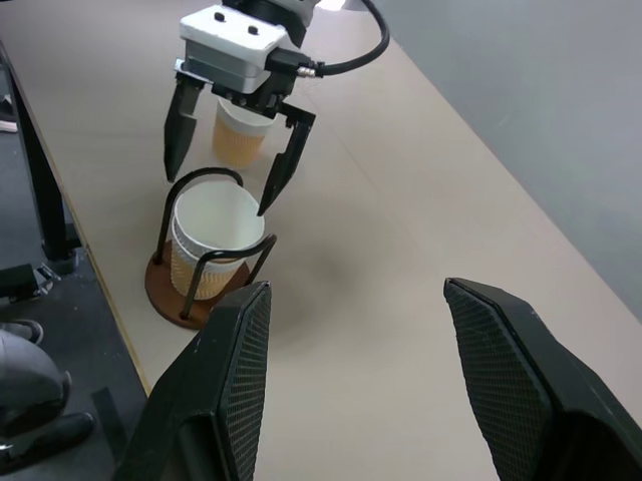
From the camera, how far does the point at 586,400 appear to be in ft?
0.197

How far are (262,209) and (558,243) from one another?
2.188 ft

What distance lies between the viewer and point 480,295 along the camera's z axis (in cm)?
8.5

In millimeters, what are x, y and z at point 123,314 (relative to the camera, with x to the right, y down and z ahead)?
(-175, 64, 358)

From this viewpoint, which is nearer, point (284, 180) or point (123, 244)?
point (284, 180)

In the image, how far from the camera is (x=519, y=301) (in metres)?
0.080

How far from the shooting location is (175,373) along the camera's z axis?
0.067m

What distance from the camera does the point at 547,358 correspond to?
66 mm

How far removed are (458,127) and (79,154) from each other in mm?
707

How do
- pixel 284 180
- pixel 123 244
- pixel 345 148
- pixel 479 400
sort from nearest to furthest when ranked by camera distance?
1. pixel 479 400
2. pixel 284 180
3. pixel 123 244
4. pixel 345 148

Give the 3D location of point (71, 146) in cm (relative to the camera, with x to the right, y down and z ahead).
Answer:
(-26.9, -10.5, 43.1)

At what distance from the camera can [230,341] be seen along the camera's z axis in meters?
0.072

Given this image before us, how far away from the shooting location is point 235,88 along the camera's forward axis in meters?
0.233

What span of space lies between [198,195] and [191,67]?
0.394ft

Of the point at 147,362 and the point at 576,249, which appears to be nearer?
the point at 147,362

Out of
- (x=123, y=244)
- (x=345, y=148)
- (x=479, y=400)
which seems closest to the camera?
(x=479, y=400)

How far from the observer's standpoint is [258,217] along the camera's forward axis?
340 mm

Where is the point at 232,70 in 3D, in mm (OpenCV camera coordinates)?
(-48, -96, 221)

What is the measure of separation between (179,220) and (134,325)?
4.80 inches

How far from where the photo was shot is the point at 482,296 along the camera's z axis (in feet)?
0.275

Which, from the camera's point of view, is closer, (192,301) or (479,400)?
(479,400)

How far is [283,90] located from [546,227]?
681mm
